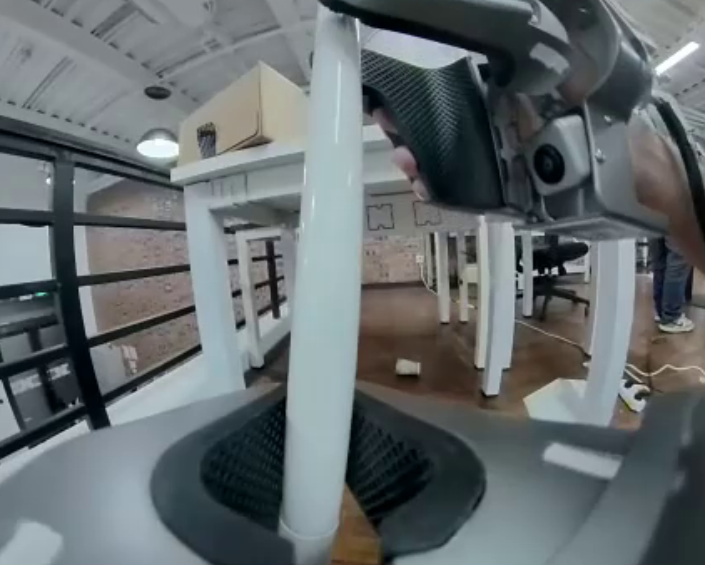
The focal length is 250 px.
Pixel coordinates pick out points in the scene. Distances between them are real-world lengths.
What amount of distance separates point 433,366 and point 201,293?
111.5 cm

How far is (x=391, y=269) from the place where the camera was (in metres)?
3.099

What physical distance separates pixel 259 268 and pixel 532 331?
10.065ft

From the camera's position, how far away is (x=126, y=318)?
3.607 m

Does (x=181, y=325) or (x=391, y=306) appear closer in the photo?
(x=391, y=306)

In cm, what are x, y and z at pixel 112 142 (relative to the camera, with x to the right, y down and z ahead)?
(-380.2, -229.2, 257.1)

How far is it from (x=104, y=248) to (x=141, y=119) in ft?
8.894

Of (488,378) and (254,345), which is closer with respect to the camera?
(488,378)

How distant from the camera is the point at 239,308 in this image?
340.5 cm

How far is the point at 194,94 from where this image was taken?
94.06 inches

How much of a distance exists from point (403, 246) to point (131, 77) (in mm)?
3651

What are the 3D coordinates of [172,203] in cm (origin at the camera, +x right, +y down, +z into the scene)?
(-285.5, -128.3, 326.7)

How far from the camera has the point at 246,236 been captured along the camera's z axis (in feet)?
3.521

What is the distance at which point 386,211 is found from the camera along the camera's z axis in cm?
68.3

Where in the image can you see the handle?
[324, 259]

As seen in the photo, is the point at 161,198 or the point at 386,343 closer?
the point at 386,343

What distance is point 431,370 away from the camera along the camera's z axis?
1175 mm

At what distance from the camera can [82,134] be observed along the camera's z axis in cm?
201.1
